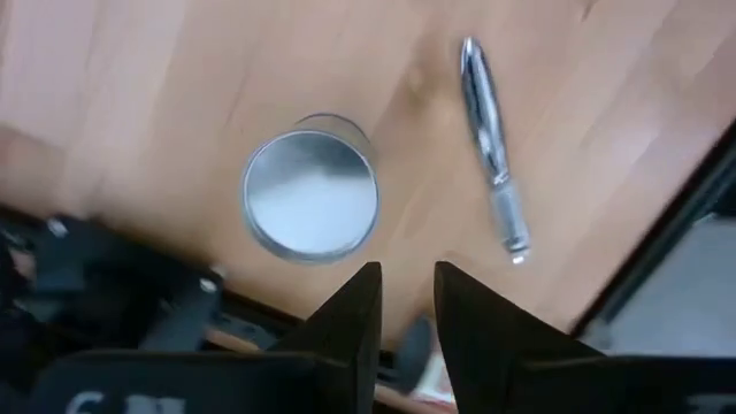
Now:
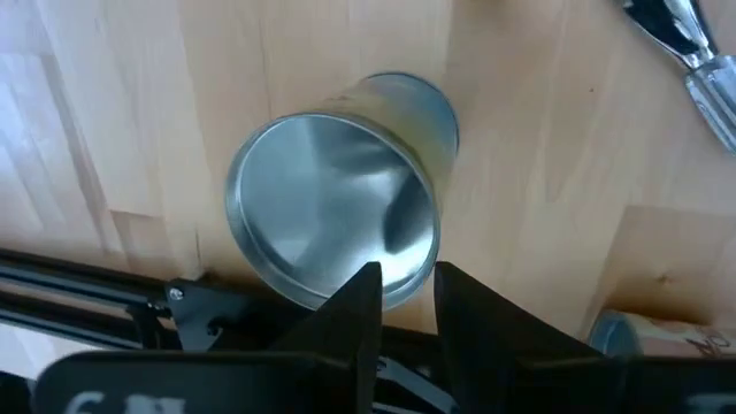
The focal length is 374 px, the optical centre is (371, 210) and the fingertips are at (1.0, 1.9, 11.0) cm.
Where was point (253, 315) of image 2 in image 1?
[128, 265]
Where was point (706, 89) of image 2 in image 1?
[497, 198]
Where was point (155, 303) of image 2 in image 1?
[17, 233]
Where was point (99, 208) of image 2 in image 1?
out of view
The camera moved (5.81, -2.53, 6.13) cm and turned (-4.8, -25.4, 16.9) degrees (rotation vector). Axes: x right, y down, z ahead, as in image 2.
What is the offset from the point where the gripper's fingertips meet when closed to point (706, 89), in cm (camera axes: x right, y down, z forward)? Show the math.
Same point in image 1: (497, 198)
Lens distortion: small, but there's too little parallax to triangulate reliably
Depth ≈ 15.0 cm
Right of the camera ≈ 13.6 cm
Down from the camera ≈ -4.9 cm
From the fingertips = (right, down, depth) - fingertips = (13.6, -4.9, 15.0) - (1.0, 1.9, 11.0) = (12.6, -6.8, 4.0) cm
If I closed now, would that point be between the fingertips? no
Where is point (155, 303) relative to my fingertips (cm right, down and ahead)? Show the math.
Same point in image 1: (17, 233)
Lens distortion: small
Corrected for the turn = (17, 233) rotated by (4.8, 25.4, -16.9) degrees = (261, 257)
Shift in x = 261 - 155 = 106 px
Pixels from centre = 261 - 371 = -110 px
Depth = (focal length · move right - pixels from centre · move ahead) / shift = (374 · 5.81 - (-110) · 6.13) / 106 = (2172.94 - (-674.3)) / 106 = 2847.24 / 106 = 26.9 cm
Right of the camera = (x - centre x) · depth / focal length = (155 - 371) · 26.9 / 374 = -15.5 cm
Down from the camera = (y - centre y) · depth / focal length = (303 - 210) · 26.9 / 374 = 6.7 cm
From the fingertips = (right, down, depth) - fingertips = (-15.5, 6.7, 26.9) - (1.0, 1.9, 11.0) = (-16.5, 4.8, 15.9) cm
If I closed now, would that point be between the fingertips? no
